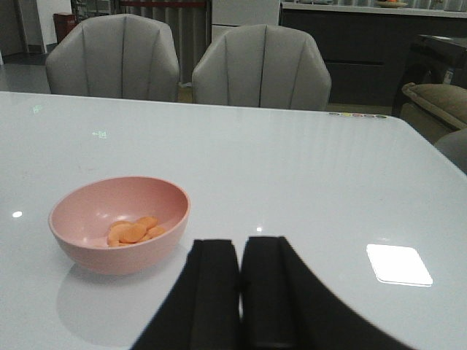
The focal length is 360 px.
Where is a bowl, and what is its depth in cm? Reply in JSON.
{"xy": [82, 218], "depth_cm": 37.0}
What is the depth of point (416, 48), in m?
1.948
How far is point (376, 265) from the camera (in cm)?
39.1
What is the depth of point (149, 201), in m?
0.410
